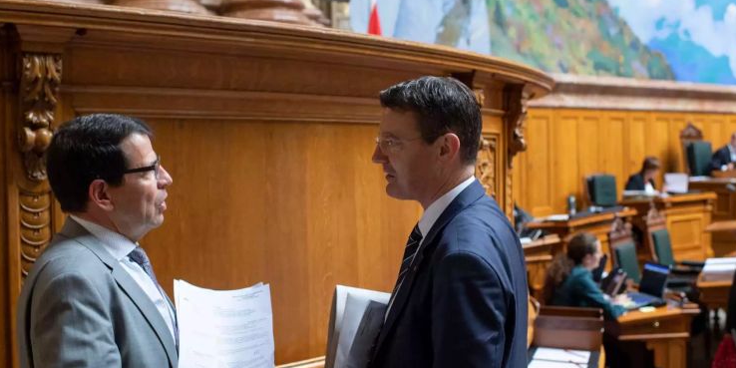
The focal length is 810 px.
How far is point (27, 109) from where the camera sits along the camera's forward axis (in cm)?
216

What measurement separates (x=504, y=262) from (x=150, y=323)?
27.7 inches

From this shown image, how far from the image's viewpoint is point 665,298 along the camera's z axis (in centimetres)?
622

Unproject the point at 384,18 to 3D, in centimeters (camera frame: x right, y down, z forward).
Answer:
(21, -206, 1006)

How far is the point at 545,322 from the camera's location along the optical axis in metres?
4.44

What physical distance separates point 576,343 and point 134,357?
3287 millimetres

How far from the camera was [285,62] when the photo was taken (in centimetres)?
262

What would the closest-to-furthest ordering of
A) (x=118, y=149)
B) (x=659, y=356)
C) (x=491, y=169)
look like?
(x=118, y=149) → (x=491, y=169) → (x=659, y=356)

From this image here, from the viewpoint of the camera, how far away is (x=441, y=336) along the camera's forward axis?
1415 millimetres

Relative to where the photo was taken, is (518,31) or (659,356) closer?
(659,356)

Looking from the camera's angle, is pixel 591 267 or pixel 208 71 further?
pixel 591 267

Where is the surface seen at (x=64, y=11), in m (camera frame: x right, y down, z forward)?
(-0.77, -0.44, 2.07)

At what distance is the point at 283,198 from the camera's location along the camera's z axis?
8.64 ft

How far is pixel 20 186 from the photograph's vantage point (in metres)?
2.21

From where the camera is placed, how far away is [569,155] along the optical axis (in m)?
12.5

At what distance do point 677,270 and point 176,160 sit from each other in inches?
269

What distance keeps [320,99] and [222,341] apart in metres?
1.21

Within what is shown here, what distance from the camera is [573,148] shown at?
493 inches

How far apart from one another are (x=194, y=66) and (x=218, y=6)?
1.93 metres

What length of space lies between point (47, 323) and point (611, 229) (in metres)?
7.46

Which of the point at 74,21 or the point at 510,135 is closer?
the point at 74,21

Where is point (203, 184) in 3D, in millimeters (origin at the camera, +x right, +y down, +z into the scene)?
(-501, 0, 2478)

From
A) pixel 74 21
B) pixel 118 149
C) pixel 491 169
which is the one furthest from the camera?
pixel 491 169
